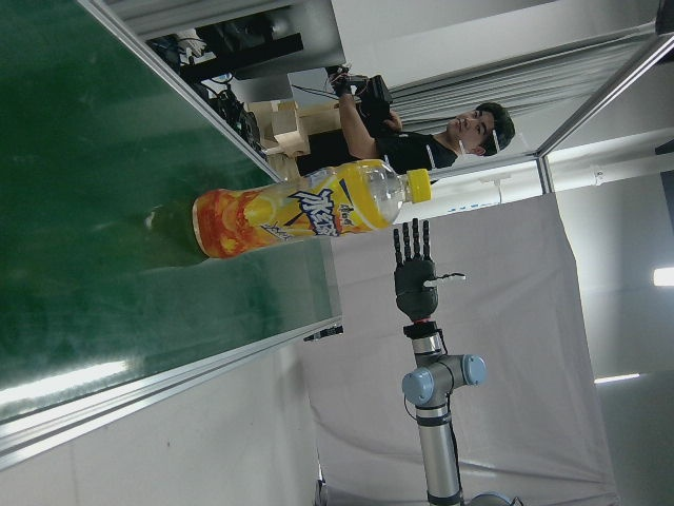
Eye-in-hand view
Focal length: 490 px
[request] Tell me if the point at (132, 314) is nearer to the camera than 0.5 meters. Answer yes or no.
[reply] Yes.
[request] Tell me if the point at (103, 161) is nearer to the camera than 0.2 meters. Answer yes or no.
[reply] No.
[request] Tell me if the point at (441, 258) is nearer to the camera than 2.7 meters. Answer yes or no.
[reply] Yes.
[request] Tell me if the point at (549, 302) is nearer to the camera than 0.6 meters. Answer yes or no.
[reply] No.
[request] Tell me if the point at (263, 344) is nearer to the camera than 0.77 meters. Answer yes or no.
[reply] Yes.
